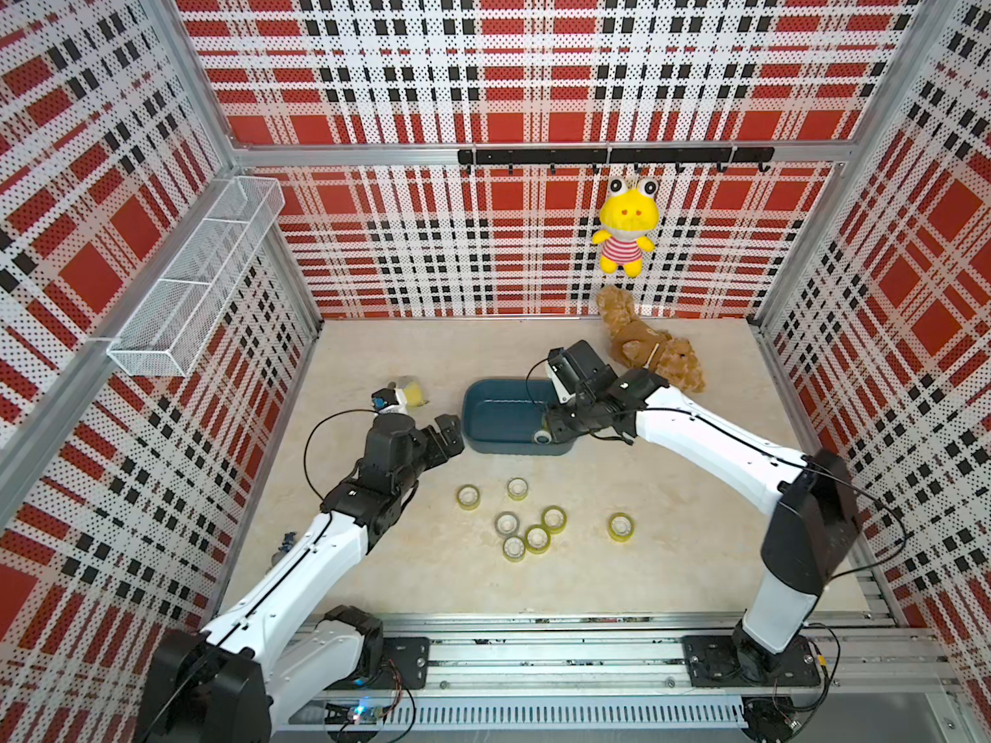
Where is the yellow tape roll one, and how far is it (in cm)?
(468, 497), 92.4 cm
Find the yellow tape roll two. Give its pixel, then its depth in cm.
(517, 488), 93.9 cm
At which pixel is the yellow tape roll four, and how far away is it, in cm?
(553, 517), 90.4 cm
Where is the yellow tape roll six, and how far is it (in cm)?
(538, 540), 87.7 cm
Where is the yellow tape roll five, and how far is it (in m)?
(514, 548), 0.869 m
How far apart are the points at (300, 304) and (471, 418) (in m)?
0.542
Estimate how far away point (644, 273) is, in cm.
120.0
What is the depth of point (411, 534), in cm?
88.9
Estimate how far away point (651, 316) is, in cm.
128.7
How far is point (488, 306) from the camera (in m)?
1.283
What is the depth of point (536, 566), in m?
0.853
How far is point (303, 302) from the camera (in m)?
1.183
